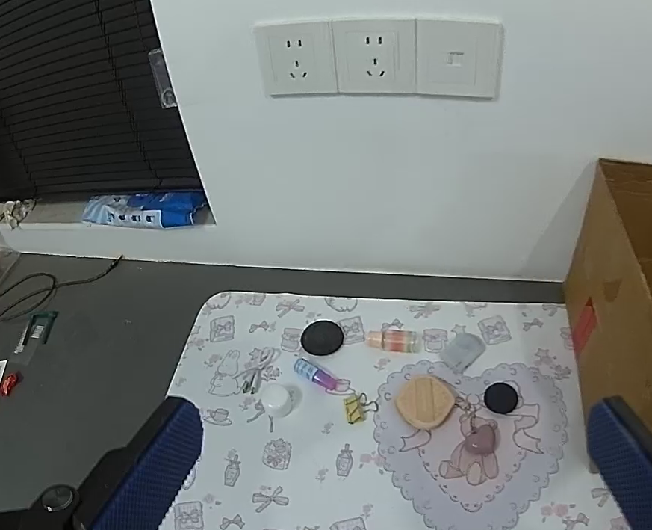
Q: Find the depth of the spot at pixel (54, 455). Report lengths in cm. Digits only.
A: 51.7
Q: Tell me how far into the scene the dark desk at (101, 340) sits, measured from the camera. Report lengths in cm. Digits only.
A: 65.1
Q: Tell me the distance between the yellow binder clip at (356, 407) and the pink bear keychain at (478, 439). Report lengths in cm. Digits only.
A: 14.5
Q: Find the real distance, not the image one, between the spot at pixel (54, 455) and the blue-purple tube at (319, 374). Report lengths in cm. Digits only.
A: 39.8
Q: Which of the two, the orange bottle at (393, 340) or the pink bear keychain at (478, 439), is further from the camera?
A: orange bottle
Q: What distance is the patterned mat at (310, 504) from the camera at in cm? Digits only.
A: 44.5
